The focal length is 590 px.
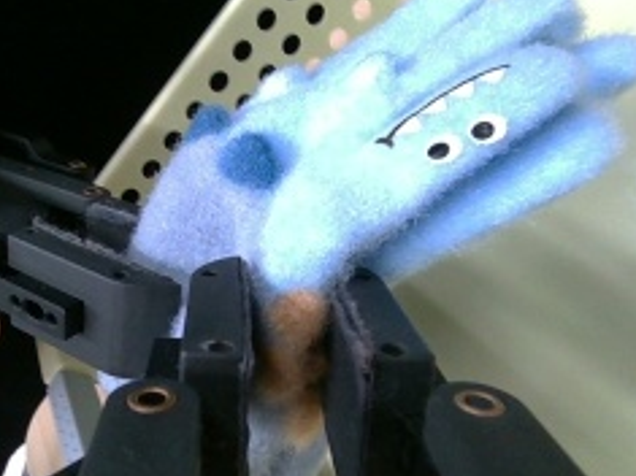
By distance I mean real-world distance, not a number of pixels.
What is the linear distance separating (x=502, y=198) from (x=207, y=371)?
4.9 cm

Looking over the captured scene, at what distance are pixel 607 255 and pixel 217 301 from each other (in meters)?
0.15

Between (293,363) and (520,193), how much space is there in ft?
0.14

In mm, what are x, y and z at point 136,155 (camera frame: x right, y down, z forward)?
(-73, -33, 229)

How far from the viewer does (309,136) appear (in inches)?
4.07

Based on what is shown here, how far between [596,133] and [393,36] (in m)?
0.04

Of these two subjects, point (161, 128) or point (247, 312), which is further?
point (161, 128)

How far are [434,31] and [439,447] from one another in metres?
0.07

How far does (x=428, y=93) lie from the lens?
98 mm

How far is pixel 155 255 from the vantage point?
12.1 centimetres

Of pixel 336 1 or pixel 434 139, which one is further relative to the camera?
pixel 336 1

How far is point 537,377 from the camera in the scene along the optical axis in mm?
188

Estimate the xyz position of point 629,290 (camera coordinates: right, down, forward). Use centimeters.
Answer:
(8.8, 1.6, 18.4)

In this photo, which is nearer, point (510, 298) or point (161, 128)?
point (510, 298)

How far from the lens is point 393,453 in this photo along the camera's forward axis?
0.07 meters

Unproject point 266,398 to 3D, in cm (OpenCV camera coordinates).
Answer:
(-0.8, 2.6, 9.4)

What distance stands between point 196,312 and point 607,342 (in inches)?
5.59

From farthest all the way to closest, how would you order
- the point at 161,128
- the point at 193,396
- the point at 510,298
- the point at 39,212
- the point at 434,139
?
the point at 161,128 > the point at 510,298 > the point at 39,212 > the point at 434,139 > the point at 193,396

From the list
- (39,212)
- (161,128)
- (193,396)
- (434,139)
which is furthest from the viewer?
(161,128)

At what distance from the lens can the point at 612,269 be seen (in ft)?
0.62

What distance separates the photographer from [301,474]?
0.10m

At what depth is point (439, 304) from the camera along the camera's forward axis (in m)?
0.22

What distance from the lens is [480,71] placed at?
0.09 m
